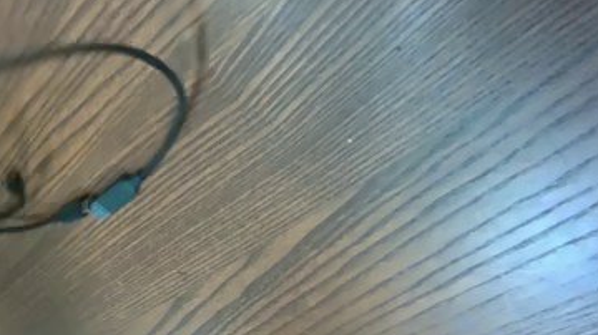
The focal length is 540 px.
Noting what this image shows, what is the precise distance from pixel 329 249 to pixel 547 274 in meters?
0.10

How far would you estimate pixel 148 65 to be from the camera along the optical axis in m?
0.27

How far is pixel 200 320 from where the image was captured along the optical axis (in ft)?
1.16

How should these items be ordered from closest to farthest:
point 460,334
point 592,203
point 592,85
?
point 592,85 < point 592,203 < point 460,334

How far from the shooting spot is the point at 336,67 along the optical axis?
0.25 m

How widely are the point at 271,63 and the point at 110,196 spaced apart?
0.453 feet

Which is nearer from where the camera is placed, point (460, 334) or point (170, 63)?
point (170, 63)

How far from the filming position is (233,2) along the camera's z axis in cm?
24.2

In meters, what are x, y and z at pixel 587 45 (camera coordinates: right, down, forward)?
(0.104, -0.045, 0.220)

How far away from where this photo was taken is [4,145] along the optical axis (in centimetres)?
32.1

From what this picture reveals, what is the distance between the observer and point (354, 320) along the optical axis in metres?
0.32

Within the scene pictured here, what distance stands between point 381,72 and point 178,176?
4.93 inches

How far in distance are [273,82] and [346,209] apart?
75 millimetres

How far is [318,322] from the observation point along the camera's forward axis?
1.065 feet

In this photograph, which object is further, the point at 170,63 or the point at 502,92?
the point at 170,63

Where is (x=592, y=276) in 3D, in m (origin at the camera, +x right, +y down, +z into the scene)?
(0.129, 0.049, 0.266)

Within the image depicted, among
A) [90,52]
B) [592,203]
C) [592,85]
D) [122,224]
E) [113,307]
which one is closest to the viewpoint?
[592,85]

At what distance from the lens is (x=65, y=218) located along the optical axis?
338 millimetres

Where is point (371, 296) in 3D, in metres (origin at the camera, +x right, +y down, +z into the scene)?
(0.038, 0.071, 0.304)

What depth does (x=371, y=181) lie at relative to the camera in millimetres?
269

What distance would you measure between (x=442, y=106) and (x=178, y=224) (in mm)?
161

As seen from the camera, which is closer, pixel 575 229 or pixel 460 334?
pixel 575 229

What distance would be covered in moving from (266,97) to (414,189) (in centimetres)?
8.2
